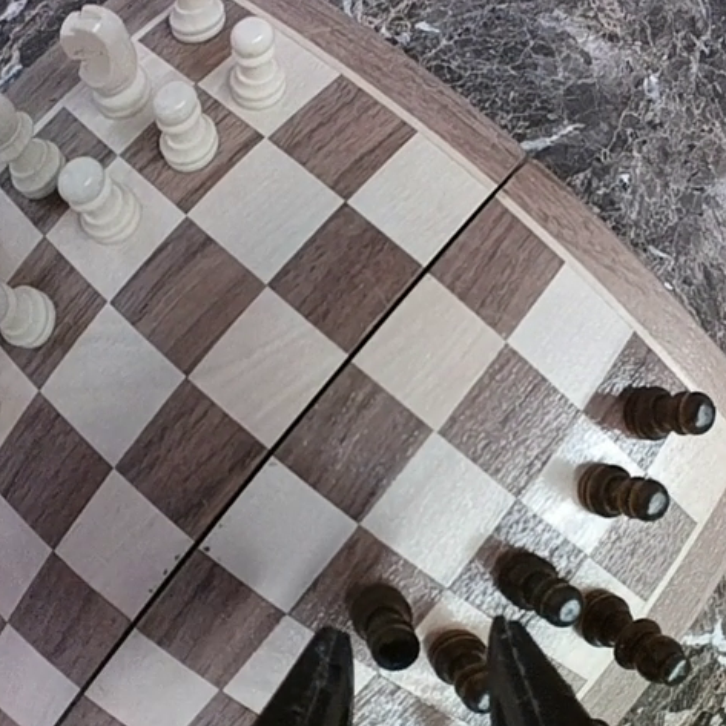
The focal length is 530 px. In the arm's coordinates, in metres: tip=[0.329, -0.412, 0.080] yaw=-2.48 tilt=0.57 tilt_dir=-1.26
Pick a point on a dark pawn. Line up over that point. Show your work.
Dark pawn: pixel (379, 610)
Where the gripper would land: (406, 621)
Offset right in the image ≈ -0.004 m
Offset up in the image ≈ -0.001 m
Image right, in the arm's axes = (cos(yaw), sin(yaw)) = (cos(-2.48), sin(-2.48)) = (-0.789, -0.614)
Image up, in the arm's axes = (-sin(yaw), cos(yaw)) = (0.614, -0.789)
Move = offset right × image right + offset up × image up = -0.004 × (-0.789, -0.614) + (-0.001) × (0.614, -0.789) = (0.003, 0.003) m
Goal = tip + move = (0.329, -0.412) + (0.003, 0.003) = (0.332, -0.409) m
Distance to move = √(0.003² + 0.003²) = 0.004 m
Lined up before moving (within 0.02 m)? 0.004 < 0.02, so yes
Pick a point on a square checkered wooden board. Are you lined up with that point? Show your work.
Square checkered wooden board: pixel (355, 350)
Where the gripper would land: (406, 621)
Offset right in the image ≈ -0.008 m
Offset up in the image ≈ 0.063 m
Image right, in the arm's axes = (cos(yaw), sin(yaw)) = (cos(-2.48), sin(-2.48)) = (-0.789, -0.614)
Image up, in the arm's axes = (-sin(yaw), cos(yaw)) = (0.614, -0.789)
Move = offset right × image right + offset up × image up = -0.008 × (-0.789, -0.614) + 0.063 × (0.614, -0.789) = (0.045, -0.045) m
Goal = tip + move = (0.329, -0.412) + (0.045, -0.045) = (0.374, -0.457) m
Distance to move = √(0.045² + (-0.045)²) = 0.064 m
Lined up (within 0.02 m)? 0.064 ≥ 0.02, so no
